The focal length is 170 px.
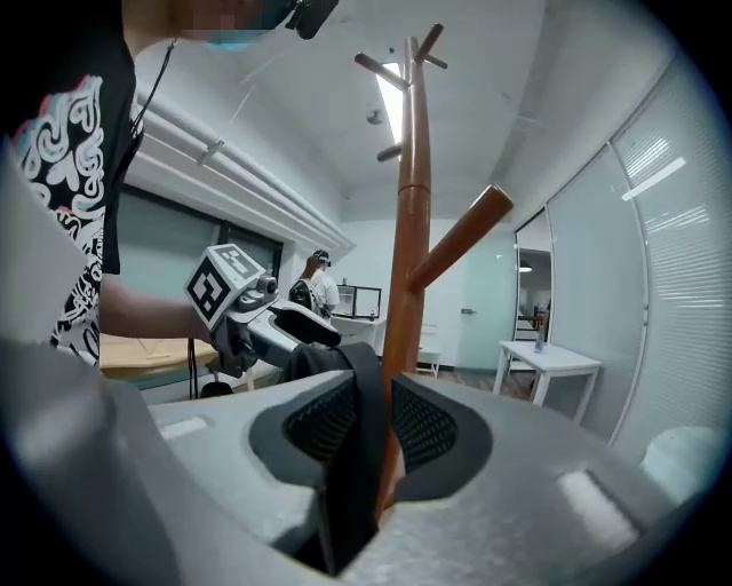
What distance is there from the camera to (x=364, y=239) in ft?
10.497

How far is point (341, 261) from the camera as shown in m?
3.322

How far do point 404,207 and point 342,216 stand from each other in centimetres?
358.2

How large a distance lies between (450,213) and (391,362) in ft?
10.502

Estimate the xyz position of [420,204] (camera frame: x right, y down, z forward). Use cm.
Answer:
(4.8, -7.8, 14.8)

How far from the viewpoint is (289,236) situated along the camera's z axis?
2.304 meters

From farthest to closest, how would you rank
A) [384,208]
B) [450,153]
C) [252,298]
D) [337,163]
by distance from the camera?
[384,208] > [337,163] > [450,153] > [252,298]

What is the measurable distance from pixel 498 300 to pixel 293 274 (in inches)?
124.49

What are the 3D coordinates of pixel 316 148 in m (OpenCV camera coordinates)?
(-0.825, -2.215, 2.228)

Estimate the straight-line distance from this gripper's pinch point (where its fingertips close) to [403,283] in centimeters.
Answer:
7.8

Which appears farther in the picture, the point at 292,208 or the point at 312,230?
the point at 312,230

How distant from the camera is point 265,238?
2224 mm

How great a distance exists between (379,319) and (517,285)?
229.2 cm

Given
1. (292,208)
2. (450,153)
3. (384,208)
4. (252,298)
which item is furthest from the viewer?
(384,208)

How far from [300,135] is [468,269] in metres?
3.287

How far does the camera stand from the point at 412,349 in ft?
0.468

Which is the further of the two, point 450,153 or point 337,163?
point 337,163

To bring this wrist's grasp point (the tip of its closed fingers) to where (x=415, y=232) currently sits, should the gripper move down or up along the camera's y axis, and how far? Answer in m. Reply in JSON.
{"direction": "up", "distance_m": 0.103}

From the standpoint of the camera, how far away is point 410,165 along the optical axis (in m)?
0.153

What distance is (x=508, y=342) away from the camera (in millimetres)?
1536

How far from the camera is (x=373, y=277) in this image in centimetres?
308.1

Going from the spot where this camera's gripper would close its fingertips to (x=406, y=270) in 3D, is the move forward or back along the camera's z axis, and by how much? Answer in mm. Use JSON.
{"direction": "forward", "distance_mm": 39}

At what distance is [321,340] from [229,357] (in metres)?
0.126

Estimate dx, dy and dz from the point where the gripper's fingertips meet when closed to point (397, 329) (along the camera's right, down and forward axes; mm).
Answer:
(32, -18, 39)

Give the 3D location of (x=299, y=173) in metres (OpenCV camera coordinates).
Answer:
(-0.994, -1.651, 2.114)

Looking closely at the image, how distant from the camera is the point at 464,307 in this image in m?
2.523

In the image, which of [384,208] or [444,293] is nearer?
[444,293]
